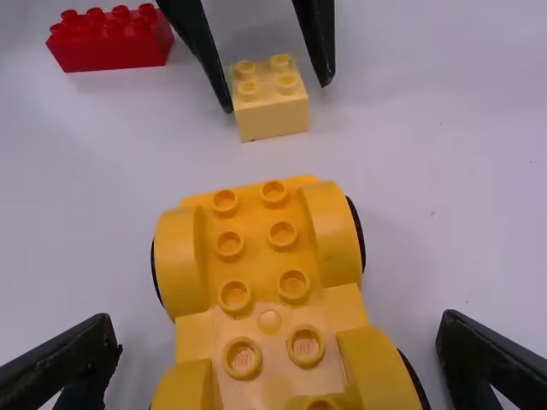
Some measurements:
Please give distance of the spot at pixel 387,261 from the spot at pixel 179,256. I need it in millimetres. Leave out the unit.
70
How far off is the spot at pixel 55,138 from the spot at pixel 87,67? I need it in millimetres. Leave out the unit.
57
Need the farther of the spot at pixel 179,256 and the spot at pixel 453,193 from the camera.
spot at pixel 453,193
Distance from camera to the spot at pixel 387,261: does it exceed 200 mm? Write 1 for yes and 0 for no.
0
